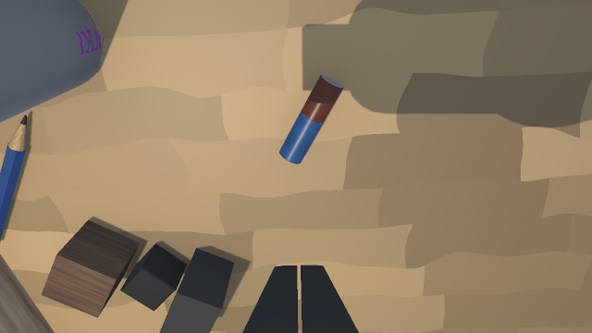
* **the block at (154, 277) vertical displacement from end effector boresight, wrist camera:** 9 cm down
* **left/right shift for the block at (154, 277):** 9 cm to the left
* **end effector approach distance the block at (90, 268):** 8 cm
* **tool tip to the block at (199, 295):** 13 cm
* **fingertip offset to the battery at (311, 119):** 1 cm to the right, 2 cm up, 10 cm forward
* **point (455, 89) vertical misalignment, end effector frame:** 3 cm up
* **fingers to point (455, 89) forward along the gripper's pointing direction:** 11 cm
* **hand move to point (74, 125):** 13 cm to the left, 1 cm up, 12 cm forward
